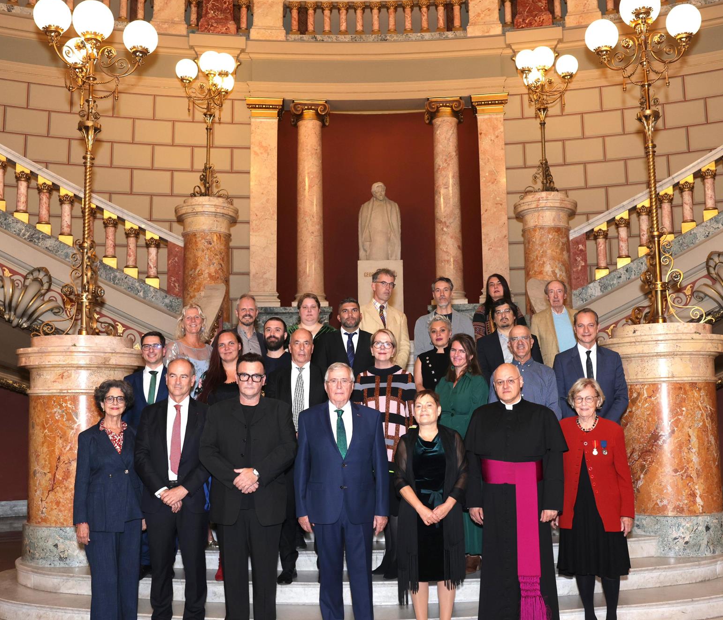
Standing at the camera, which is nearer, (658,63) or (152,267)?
(152,267)

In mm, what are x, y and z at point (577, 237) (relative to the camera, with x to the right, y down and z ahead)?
(2114, -706, 8770)

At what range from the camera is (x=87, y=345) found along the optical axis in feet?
18.6

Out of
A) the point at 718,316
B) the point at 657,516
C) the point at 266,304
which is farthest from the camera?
the point at 266,304

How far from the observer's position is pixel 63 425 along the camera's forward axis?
5640 millimetres

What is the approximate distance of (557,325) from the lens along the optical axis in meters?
6.26

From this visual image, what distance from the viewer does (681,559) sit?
540 cm

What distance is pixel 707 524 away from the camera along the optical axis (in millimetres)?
5526

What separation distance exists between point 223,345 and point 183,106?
769 centimetres

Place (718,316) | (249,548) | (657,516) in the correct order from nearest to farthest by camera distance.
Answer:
(249,548)
(657,516)
(718,316)

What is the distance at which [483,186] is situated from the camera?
11.5 metres

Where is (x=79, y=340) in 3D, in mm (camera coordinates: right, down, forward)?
(-1779, 190, 5674)

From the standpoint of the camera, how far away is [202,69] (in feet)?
30.3

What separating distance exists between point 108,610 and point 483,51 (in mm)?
9222

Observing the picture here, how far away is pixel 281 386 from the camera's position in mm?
5208

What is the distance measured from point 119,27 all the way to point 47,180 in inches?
159

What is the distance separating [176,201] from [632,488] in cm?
835

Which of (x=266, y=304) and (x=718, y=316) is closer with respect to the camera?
(x=718, y=316)

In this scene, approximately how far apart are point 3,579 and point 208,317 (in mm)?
3146

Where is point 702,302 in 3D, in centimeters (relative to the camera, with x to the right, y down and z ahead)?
(289, -6, 760)

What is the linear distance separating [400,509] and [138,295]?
4.89 m

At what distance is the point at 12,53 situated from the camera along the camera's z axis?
1116cm

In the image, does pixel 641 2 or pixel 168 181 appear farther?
pixel 168 181
